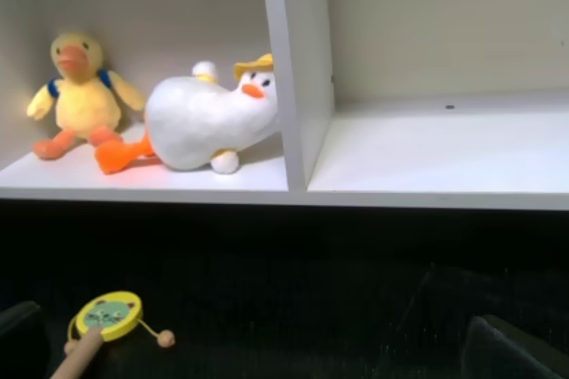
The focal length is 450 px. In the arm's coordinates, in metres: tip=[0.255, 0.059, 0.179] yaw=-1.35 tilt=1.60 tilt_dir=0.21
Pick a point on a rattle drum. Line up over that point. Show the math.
Rattle drum: at (101, 322)
Going straight down, the gripper lands: below the image
Error right in the image: about -0.150 m
Error up in the image: about 0.179 m
Image right, in the arm's axes = (cos(yaw), sin(yaw)) = (cos(-1.35), sin(-1.35)) = (0.219, -0.976)
Image up, in the arm's axes = (-sin(yaw), cos(yaw)) = (0.976, 0.219)
Move = error right * image right + error up * image up = -0.150 * (0.219, -0.976) + 0.179 * (0.976, 0.219) = (0.142, 0.186) m
Target = tip + move = (0.255, 0.059) + (0.142, 0.186) = (0.397, 0.245) m
Distance to move = sqrt(0.142^2 + 0.186^2) = 0.234 m
Lined up before the move (within 0.02 m)? 0.234 >= 0.02, so no
